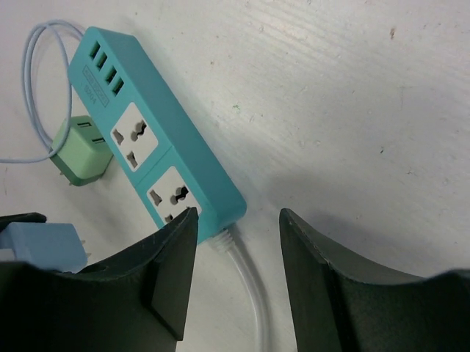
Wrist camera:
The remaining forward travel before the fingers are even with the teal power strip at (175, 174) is 3cm.
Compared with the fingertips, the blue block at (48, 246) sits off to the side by 13cm to the left.
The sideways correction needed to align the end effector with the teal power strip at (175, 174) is 4cm to the left.
